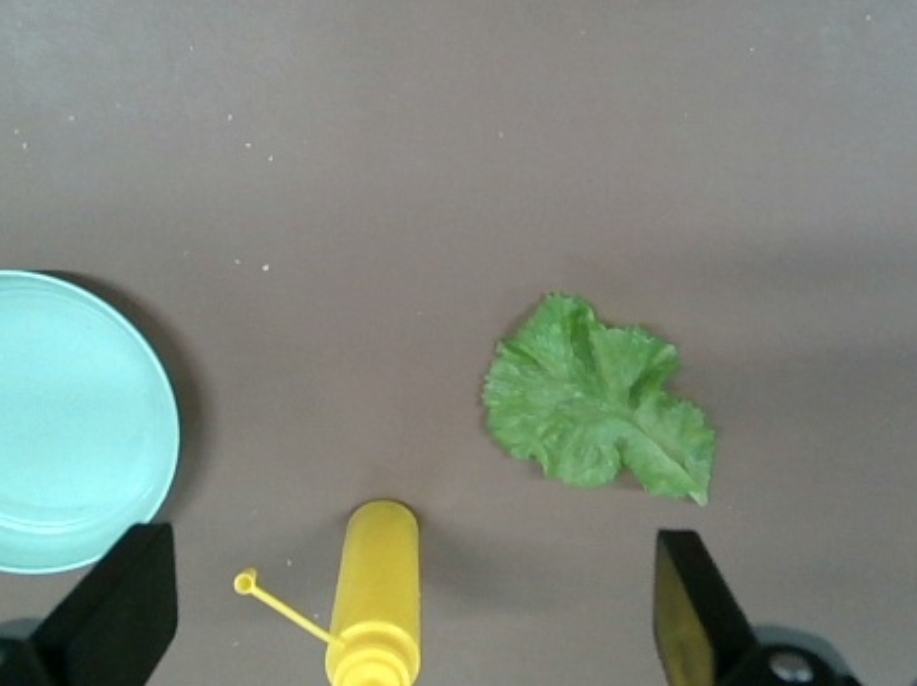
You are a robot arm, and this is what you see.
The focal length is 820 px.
After mirroring the image left-to-right, would the leaf at pixel <577, 399> sit to the right or left of the yellow squeeze bottle at pixel <370, 638>?
left
Would pushing the yellow squeeze bottle at pixel <370, 638> away from the leaf at pixel <577, 399> send it rightward in this image?
no
If this image were a map with north pointing up, which of the yellow squeeze bottle at pixel <370, 638> or the leaf at pixel <577, 399> would lie further north?
the leaf
